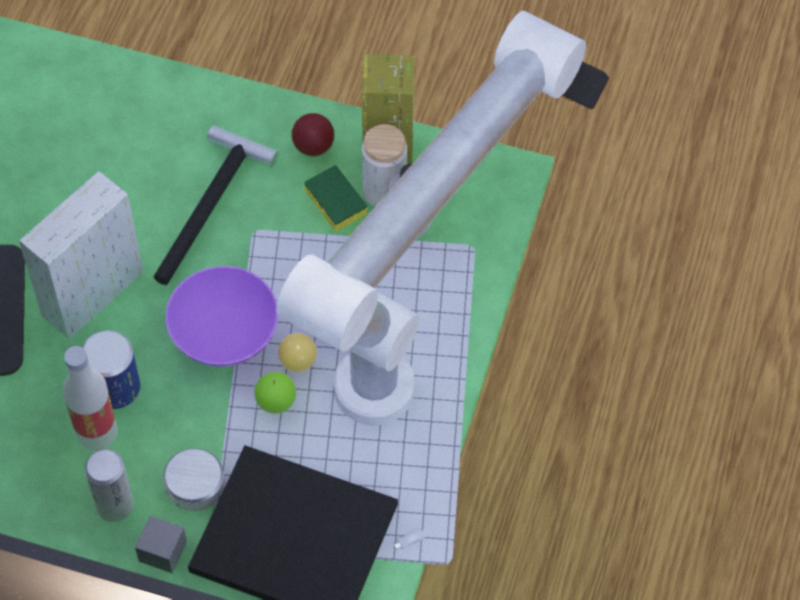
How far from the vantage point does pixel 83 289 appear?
3.03 metres

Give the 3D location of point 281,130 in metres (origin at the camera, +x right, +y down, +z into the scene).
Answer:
(-0.184, -0.264, 3.279)

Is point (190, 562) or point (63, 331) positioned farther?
point (63, 331)

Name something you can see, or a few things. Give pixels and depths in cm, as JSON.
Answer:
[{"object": "sponge", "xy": [335, 198], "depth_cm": 318.9}, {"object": "ball", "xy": [297, 352], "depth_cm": 302.3}]

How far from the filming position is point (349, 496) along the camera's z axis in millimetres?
2945

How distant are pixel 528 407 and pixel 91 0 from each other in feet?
4.33

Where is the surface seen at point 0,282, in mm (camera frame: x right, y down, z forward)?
(-594, -26, 3131)

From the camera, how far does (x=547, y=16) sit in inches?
175.69

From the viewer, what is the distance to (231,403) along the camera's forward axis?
304.2 centimetres

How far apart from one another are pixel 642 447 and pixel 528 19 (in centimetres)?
129.2

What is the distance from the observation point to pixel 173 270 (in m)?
3.13

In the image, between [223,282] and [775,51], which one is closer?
[223,282]

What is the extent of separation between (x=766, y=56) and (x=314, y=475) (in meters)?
1.86

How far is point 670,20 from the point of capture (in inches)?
175.53

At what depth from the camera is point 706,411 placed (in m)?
4.00

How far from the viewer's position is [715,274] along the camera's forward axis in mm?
4152

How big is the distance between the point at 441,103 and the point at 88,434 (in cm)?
160.0

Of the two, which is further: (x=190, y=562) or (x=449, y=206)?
(x=449, y=206)
